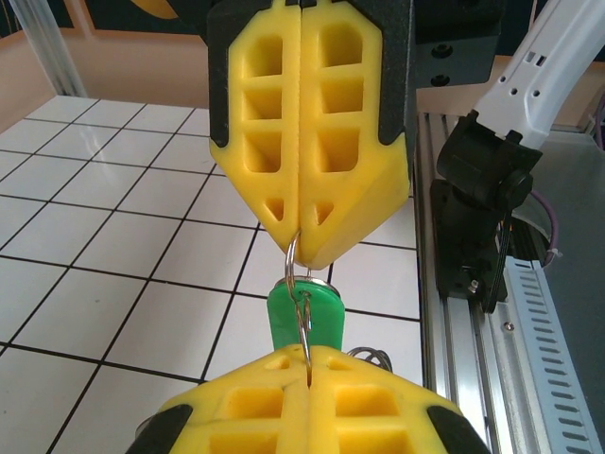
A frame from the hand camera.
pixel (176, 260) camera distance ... 440 millimetres
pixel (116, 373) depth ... 343 millimetres
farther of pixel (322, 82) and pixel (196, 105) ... Pixel (196, 105)
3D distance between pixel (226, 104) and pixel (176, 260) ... 373 millimetres
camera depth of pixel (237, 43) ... 95 millimetres
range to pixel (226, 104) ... 97 millimetres
